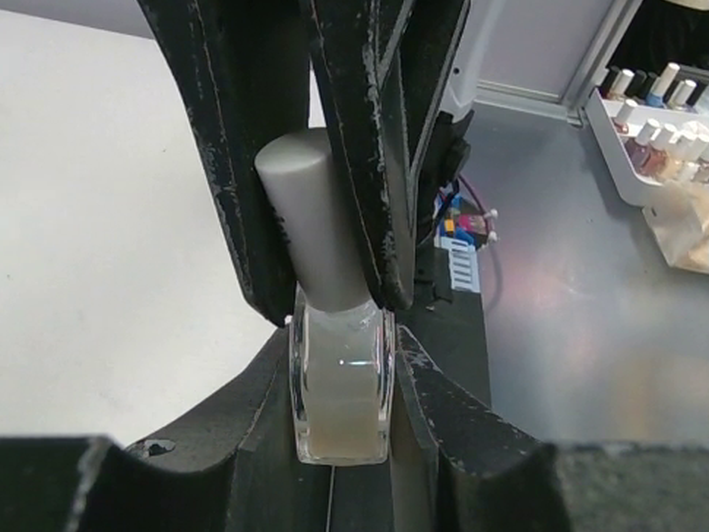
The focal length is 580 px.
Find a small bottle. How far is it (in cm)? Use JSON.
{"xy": [658, 91], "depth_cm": 80.0}
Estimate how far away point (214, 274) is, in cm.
53.1
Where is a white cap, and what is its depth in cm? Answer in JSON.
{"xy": [294, 164], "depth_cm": 9.4}
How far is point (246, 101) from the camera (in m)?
0.094
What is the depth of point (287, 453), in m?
0.109
